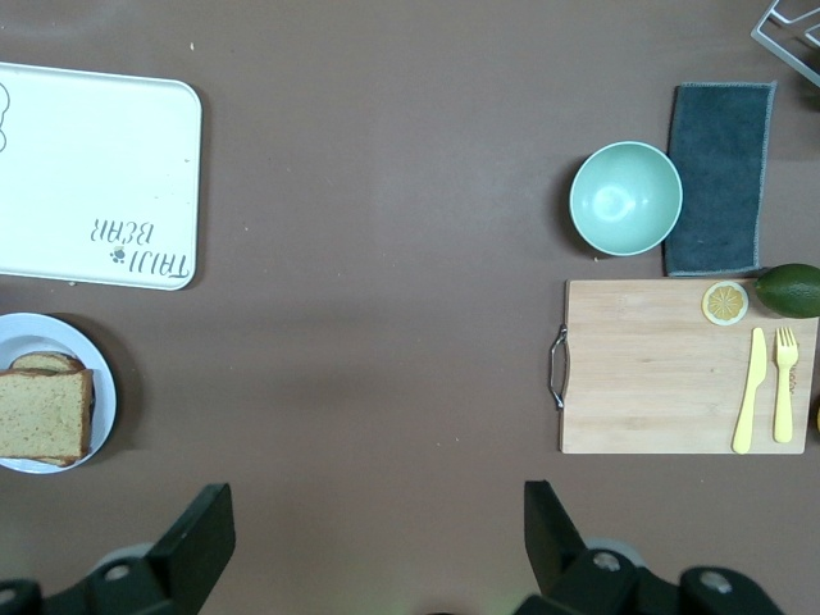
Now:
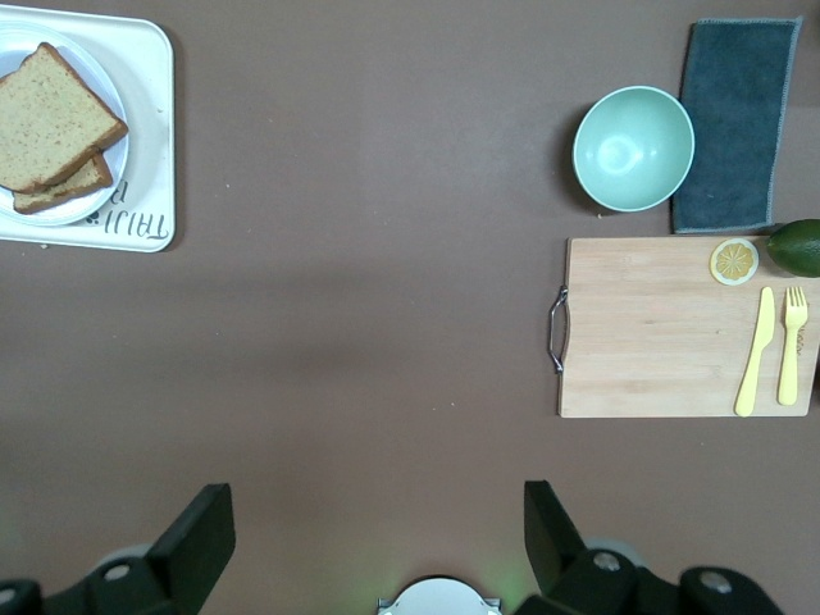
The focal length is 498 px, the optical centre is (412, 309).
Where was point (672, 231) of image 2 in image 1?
[665, 274]
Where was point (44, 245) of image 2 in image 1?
[72, 282]
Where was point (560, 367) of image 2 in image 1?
[561, 403]
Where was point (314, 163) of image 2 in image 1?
[328, 209]
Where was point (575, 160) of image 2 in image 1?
[572, 208]
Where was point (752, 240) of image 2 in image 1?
[741, 282]
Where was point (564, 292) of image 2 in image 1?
[563, 331]
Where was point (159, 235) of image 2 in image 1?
[180, 274]
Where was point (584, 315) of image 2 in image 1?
[583, 354]
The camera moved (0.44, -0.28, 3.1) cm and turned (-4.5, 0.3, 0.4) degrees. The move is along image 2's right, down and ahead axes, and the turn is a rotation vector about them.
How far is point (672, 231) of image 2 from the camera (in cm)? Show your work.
In image 1: (665, 274)
Lens distortion: small
Corrected for the turn = (665, 274) rotated by (4.5, -0.3, -0.4) degrees = (664, 233)
Parallax in x = 664 - 672 = -8 px, too small to triangulate
Depth: about 61.3 cm
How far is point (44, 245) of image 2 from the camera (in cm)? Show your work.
In image 1: (72, 282)
Lens distortion: small
Corrected for the turn = (72, 282) rotated by (4.5, -0.3, -0.4) degrees = (65, 245)
Parallax in x = 65 - 44 = 21 px
Pixels from centre = 65 - 412 = -347 px
Depth = (focal length * move right - pixels from centre * move ahead) / parallax = (498 * 0.44 - (-347) * 3.1) / 21 = (219.12 - (-1075.7)) / 21 = 1294.82 / 21 = 61.7 cm
